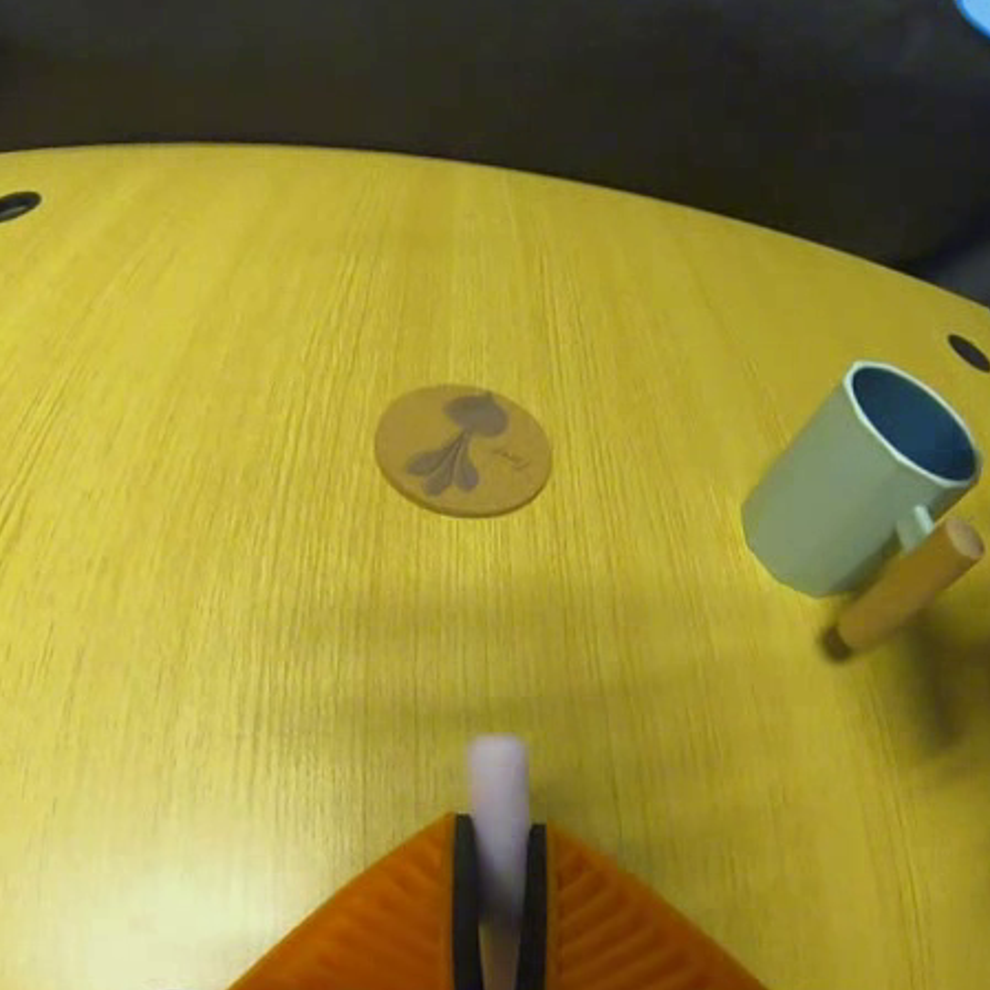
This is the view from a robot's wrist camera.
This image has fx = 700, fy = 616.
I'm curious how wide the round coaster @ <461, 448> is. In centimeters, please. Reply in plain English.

From the image, the width of the round coaster @ <461, 448> is estimated at 7.3 centimeters.

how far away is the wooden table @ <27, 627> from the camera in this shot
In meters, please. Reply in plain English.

Seen from the camera, the wooden table @ <27, 627> lies at a depth of 0.193 meters.

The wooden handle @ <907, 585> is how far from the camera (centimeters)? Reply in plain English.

The range from the camera to the wooden handle @ <907, 585> is 21.3 centimeters.

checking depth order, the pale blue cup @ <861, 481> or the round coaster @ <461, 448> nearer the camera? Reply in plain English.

Of the two, the pale blue cup @ <861, 481> and the round coaster @ <461, 448>, the one nearest the camera is the pale blue cup.

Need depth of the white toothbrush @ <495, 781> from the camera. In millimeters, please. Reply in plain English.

The white toothbrush @ <495, 781> appears at a camera distance of 137 millimeters.

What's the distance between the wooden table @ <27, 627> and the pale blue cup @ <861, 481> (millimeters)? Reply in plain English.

The direct distance between the wooden table @ <27, 627> and the pale blue cup @ <861, 481> works out to 291 millimeters.

